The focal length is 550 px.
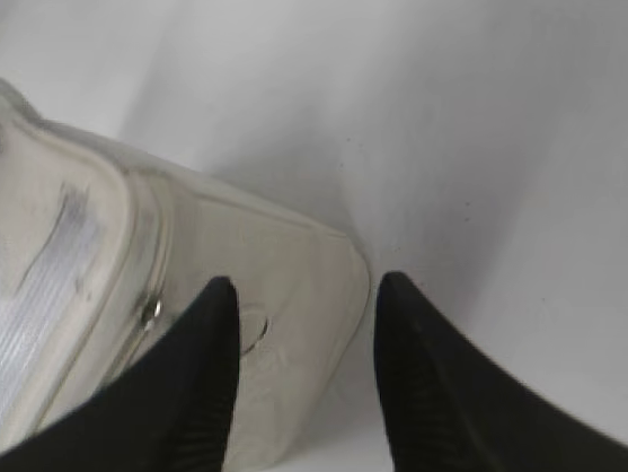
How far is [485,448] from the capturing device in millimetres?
64

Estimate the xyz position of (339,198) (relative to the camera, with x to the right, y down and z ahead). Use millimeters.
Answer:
(10, -15, 220)

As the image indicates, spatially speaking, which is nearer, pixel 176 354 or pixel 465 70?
pixel 176 354

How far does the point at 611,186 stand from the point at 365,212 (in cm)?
8.3

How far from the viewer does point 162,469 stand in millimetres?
66

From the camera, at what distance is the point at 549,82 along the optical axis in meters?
0.19

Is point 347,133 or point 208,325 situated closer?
point 208,325

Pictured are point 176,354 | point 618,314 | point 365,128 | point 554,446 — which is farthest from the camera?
point 365,128

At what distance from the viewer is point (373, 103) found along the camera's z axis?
0.22 m

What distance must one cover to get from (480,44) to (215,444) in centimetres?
16.7

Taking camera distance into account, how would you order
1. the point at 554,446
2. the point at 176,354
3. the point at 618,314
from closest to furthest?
the point at 554,446 < the point at 176,354 < the point at 618,314

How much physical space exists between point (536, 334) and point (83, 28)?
320mm

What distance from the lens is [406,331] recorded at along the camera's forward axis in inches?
3.70

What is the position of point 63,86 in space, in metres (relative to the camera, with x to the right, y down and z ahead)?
(-0.157, -0.094, 0.345)

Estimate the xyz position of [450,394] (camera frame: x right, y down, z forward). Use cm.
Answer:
(1.8, 2.1, 7.6)

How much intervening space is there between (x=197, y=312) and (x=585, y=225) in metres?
0.13

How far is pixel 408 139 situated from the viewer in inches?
8.25

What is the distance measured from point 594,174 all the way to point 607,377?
61 mm

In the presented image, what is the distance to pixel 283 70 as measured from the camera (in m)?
0.25

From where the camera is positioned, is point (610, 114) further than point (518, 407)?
Yes

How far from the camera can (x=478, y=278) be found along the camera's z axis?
0.19 meters

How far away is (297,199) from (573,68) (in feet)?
0.37

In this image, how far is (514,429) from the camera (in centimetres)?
6.8
